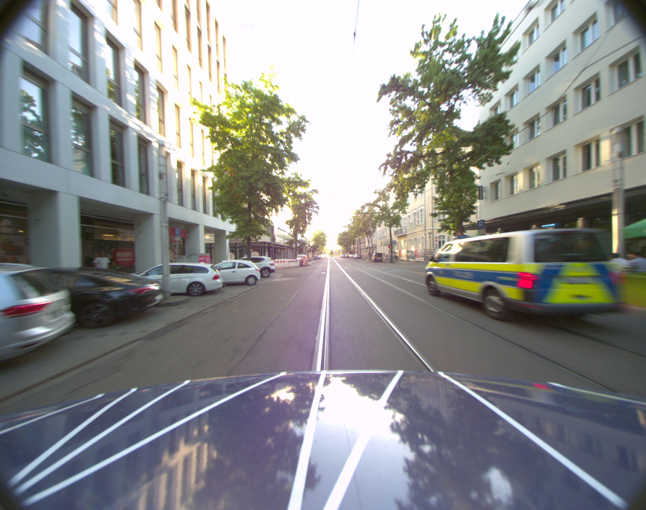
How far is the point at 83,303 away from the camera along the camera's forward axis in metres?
5.33

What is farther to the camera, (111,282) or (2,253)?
(2,253)

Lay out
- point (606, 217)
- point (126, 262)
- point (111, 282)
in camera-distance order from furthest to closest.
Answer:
1. point (126, 262)
2. point (606, 217)
3. point (111, 282)

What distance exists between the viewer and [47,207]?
7403 mm

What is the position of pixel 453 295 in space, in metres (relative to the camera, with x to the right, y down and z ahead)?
(3.73, 1.10, 6.54)

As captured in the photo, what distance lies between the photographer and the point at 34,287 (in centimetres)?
387

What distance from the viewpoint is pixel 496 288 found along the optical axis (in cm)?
496

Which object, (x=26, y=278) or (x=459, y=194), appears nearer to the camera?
(x=26, y=278)

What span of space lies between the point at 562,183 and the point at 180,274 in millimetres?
21359

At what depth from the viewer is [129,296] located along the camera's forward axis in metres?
5.73

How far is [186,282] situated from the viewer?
949 cm

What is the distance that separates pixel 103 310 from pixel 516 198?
75.4ft

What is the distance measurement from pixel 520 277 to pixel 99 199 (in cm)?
1347

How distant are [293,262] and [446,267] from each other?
25.9 m

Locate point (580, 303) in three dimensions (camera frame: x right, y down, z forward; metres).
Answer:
(4.17, 0.75, 3.69)

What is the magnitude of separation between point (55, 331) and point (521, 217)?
1933cm

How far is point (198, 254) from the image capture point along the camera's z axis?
50.6 feet

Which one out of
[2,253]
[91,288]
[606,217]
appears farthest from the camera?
[606,217]

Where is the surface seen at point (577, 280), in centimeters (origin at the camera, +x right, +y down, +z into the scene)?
(410, 38, 368)

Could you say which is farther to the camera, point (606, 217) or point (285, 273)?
point (285, 273)

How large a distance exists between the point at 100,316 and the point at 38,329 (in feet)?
6.13

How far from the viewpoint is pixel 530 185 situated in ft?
52.1

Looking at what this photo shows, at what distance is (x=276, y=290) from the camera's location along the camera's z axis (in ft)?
38.1
